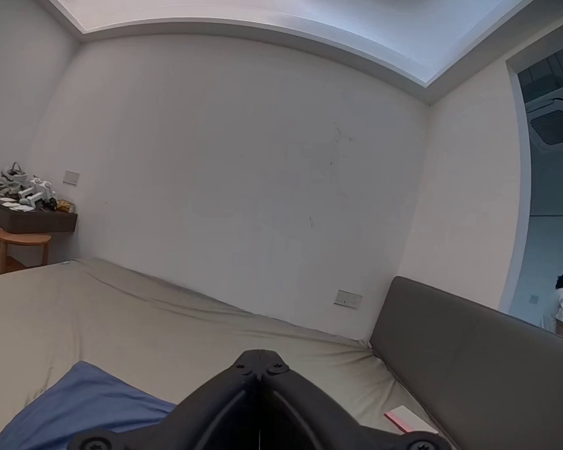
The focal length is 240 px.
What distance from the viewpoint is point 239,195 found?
140.9 centimetres

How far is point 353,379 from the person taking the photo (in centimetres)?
88.9

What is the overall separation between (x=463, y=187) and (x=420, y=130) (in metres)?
0.67

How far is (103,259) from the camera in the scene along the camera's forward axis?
1321mm

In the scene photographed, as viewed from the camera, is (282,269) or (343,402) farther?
(282,269)

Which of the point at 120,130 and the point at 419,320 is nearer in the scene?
the point at 419,320

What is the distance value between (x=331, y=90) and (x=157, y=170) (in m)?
1.29

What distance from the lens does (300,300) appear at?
141.3cm

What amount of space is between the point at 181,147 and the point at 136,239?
663 millimetres

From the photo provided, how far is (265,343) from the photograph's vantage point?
40.23 inches

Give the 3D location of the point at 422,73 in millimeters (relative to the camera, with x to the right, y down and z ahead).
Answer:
(1108, -1202, 1417)

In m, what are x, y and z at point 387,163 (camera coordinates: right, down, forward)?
(0.717, -0.428, 1.487)

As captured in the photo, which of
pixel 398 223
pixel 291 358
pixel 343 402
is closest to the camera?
pixel 343 402

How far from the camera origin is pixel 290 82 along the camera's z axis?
4.790ft

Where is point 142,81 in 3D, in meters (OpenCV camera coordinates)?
(-1.005, -1.124, 1.384)

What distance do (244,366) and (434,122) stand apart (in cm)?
198.9

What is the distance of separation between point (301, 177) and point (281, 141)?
0.26 m

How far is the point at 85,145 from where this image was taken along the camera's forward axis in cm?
133.3

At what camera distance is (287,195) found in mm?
1429

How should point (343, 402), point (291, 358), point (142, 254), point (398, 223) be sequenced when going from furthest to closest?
point (398, 223)
point (142, 254)
point (291, 358)
point (343, 402)

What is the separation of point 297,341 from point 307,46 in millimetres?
1933

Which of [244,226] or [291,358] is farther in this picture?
[244,226]

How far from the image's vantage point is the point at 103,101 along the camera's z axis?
135.2 centimetres
